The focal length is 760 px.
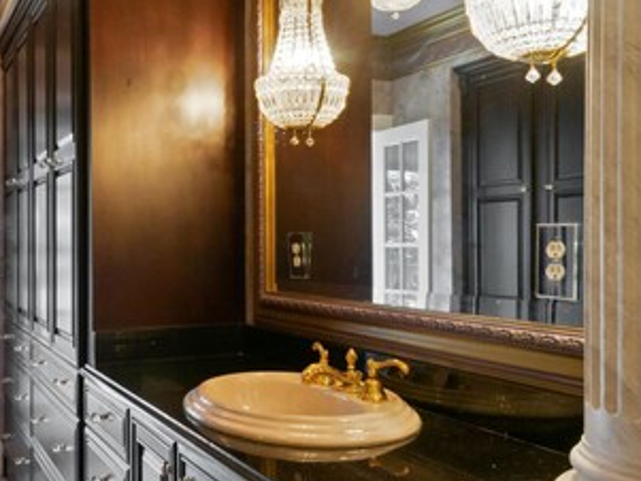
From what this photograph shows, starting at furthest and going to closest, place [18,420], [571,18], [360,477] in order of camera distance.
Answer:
1. [18,420]
2. [571,18]
3. [360,477]

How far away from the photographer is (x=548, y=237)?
148 centimetres

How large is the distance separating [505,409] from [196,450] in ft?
2.04

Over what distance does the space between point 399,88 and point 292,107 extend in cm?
42

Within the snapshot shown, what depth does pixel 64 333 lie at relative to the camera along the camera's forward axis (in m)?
2.53

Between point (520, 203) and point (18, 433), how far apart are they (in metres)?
2.85

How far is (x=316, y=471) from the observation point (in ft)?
4.21

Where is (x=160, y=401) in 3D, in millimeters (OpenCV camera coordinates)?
(-385, 388, 1775)

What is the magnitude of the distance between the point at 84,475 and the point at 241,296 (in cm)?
79

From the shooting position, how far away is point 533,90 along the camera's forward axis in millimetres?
1545

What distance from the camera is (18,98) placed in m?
3.54

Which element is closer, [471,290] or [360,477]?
[360,477]

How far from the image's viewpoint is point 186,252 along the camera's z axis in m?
2.49

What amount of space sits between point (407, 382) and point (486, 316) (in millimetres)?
311

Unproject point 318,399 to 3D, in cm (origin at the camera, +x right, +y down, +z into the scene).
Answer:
(-1, 37, 176)

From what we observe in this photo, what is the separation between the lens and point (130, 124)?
240cm

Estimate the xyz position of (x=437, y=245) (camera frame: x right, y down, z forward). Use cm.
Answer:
(26, 2, 176)

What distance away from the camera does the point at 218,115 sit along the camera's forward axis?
8.41 feet

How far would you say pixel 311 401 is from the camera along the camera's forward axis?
178 cm

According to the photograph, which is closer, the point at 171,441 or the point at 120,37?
the point at 171,441

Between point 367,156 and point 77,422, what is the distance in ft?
4.03

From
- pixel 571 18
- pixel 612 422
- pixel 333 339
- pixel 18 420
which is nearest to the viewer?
pixel 612 422

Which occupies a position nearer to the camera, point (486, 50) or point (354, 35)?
point (486, 50)
